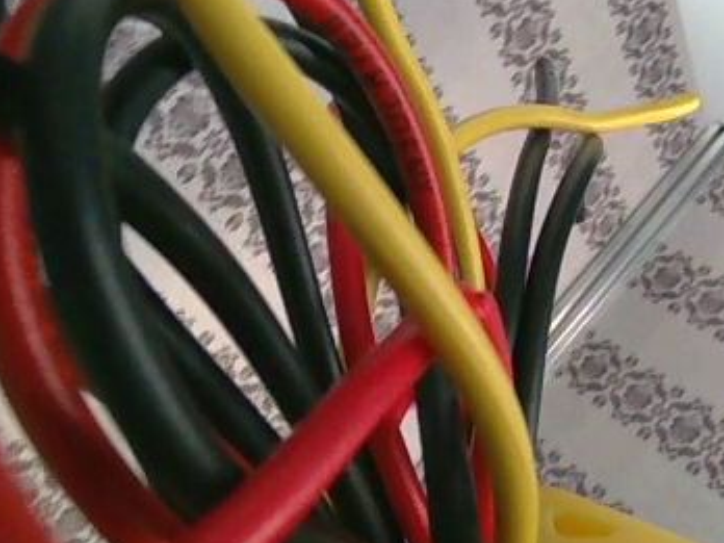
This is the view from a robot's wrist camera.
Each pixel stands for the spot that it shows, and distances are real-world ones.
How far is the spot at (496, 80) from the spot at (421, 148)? approx. 64.1 cm
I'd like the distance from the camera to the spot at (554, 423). approx. 88.1 cm
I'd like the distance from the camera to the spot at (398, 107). approx. 8.5 cm
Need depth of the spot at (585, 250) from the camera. approx. 90.3 cm
